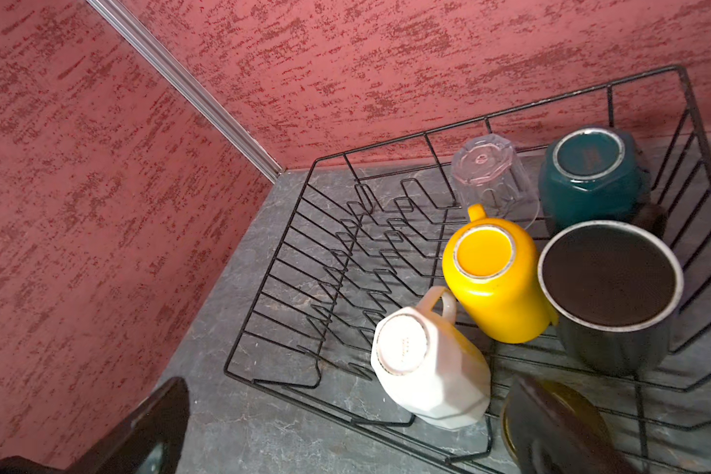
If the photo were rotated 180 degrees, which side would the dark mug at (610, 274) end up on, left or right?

left

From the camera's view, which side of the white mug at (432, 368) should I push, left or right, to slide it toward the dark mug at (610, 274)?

left

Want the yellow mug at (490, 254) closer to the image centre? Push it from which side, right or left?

right

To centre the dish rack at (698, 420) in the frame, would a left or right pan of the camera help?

right

